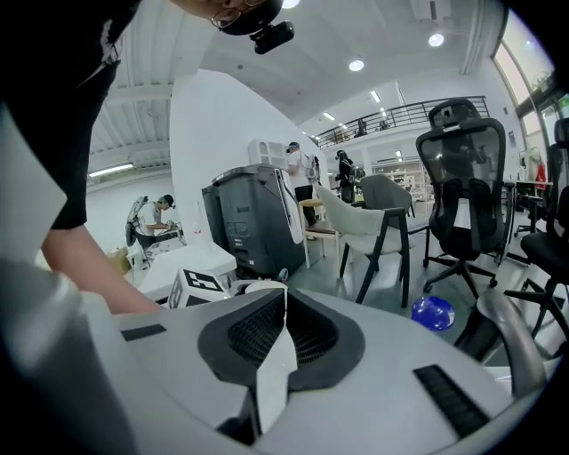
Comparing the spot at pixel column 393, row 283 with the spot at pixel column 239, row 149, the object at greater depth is the spot at pixel column 239, row 149.
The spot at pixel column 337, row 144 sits 470 cm from the camera.
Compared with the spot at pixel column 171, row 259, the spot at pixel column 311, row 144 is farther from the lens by 282 cm.
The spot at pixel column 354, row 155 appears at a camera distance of 449 cm.
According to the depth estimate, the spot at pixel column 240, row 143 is 213 cm from the camera.
